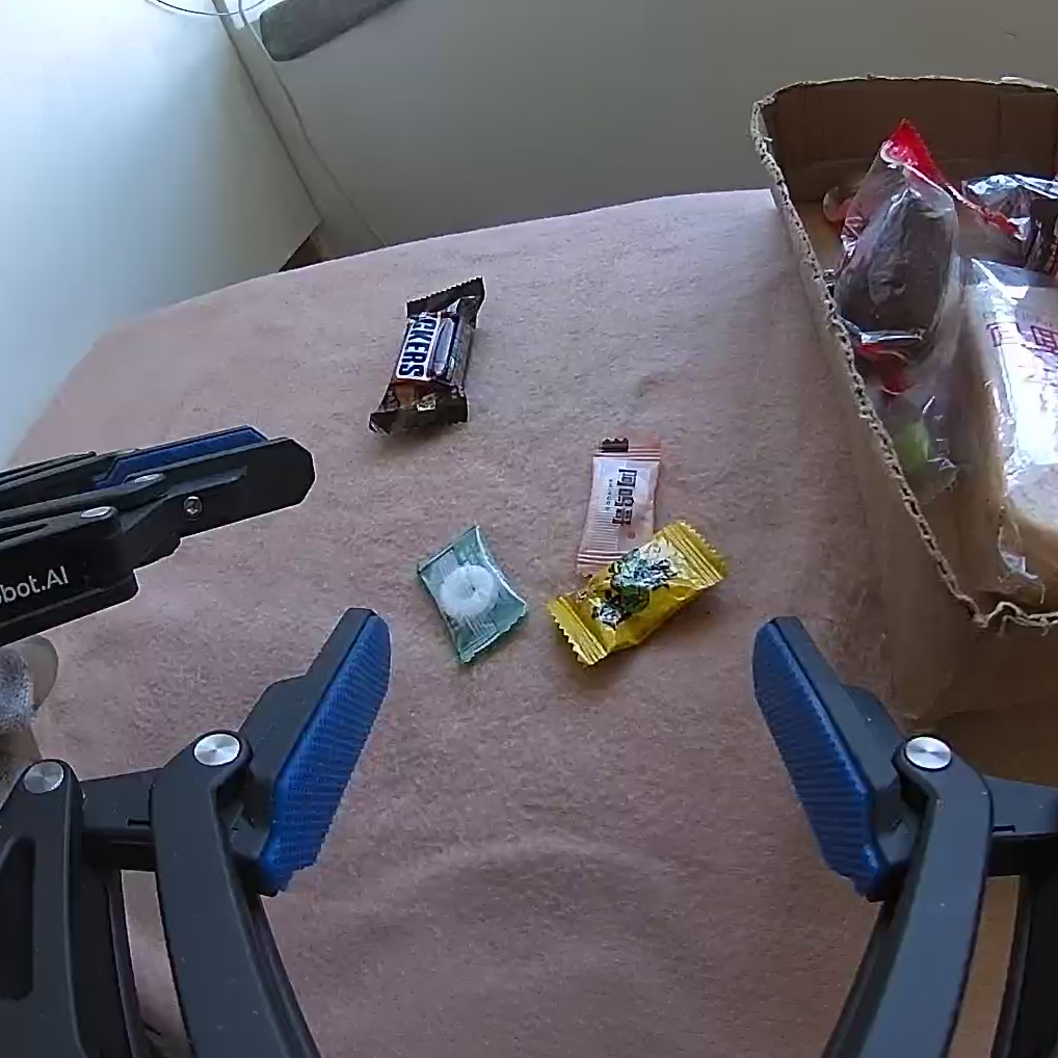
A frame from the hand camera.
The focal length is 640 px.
Moving the cardboard box at (x=836, y=127) away from the photo's centre by pushing: which side is the pusher on, right or left?
Answer:
left
To remove the part of the cardboard box at (x=836, y=127) from the shot by discarding one half, left or right, which half goes?
Answer:
right
